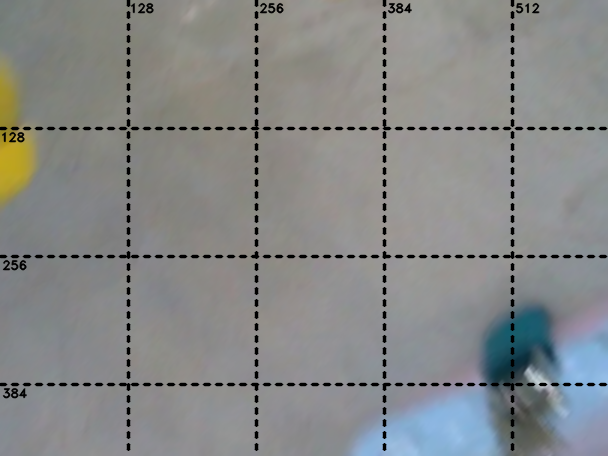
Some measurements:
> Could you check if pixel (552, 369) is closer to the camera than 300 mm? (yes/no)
yes
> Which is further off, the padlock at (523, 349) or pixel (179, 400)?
Pixel (179, 400) is deeper.
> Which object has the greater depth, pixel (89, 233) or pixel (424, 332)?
My answer is pixel (89, 233).
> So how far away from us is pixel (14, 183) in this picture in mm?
It's roughly 167 mm from the lens.
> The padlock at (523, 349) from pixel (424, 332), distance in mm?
The distance is about 45 mm.
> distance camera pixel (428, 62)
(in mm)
196 mm from the camera.
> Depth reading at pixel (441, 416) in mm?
Somewhere near 210 mm.
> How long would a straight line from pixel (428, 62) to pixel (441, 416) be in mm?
My estimate is 119 mm.
